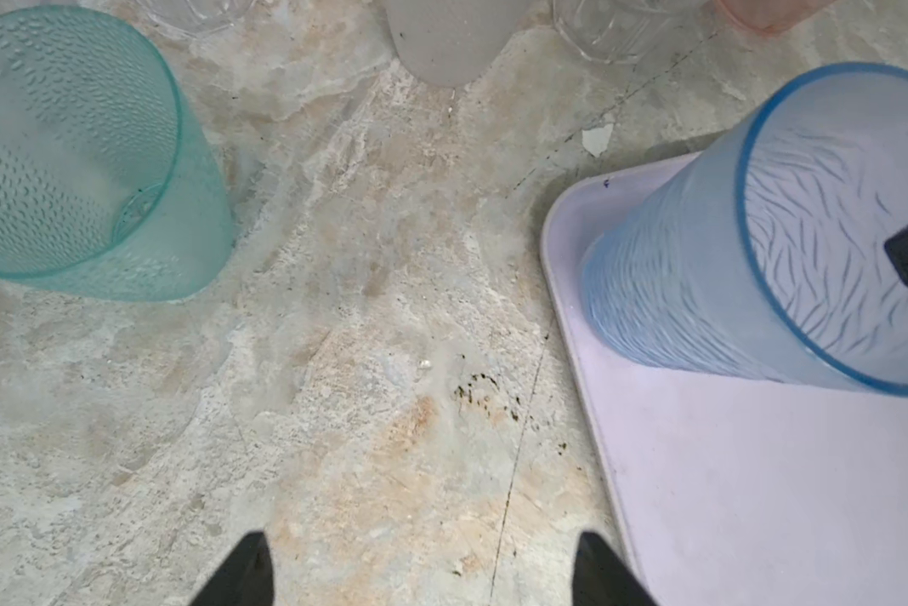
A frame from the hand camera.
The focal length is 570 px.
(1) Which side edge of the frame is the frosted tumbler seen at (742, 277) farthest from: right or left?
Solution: left
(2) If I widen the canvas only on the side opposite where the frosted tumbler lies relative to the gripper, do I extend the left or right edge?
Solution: left
